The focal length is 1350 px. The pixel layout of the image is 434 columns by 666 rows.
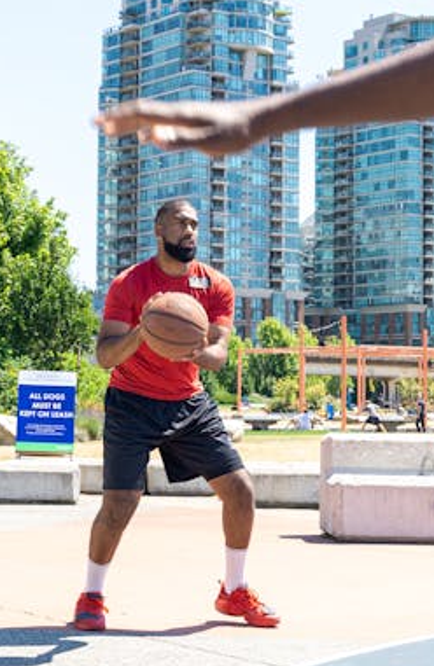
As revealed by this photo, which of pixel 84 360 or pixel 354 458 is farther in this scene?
pixel 84 360

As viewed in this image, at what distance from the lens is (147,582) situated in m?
8.33

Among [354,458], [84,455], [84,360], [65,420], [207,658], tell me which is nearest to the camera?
[207,658]

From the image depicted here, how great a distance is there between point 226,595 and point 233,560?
199 mm

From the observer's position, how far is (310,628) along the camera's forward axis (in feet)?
22.4

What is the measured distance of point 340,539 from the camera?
10.9 meters

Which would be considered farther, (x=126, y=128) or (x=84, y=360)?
(x=84, y=360)

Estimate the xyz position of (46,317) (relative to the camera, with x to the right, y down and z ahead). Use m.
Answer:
(-5.36, -0.50, 42.62)

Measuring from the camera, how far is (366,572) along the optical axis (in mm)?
9033

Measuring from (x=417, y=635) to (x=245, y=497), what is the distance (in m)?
1.09

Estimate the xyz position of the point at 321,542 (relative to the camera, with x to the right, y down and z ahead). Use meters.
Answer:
(0.83, 1.66, 10.76)

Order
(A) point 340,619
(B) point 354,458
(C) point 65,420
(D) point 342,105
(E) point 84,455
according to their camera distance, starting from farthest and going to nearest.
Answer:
(E) point 84,455
(C) point 65,420
(B) point 354,458
(A) point 340,619
(D) point 342,105

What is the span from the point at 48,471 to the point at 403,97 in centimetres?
1254

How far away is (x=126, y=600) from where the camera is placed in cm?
764

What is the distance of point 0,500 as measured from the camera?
45.6 feet

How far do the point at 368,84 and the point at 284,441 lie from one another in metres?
36.9

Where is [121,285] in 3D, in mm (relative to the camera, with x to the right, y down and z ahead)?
(-460, -228, 6540)

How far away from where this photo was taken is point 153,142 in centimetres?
177

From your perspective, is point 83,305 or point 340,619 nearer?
point 340,619

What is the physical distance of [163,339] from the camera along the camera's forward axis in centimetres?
613

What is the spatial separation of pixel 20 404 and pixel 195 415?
996cm

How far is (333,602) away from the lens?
7.75 meters

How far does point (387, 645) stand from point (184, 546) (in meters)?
4.06
